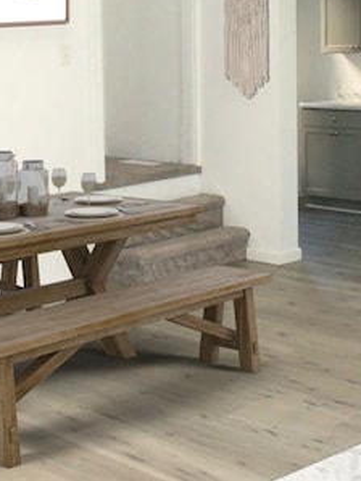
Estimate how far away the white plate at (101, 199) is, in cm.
490.2
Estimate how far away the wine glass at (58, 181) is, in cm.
474.8
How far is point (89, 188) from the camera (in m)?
4.828
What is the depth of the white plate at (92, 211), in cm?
457.0
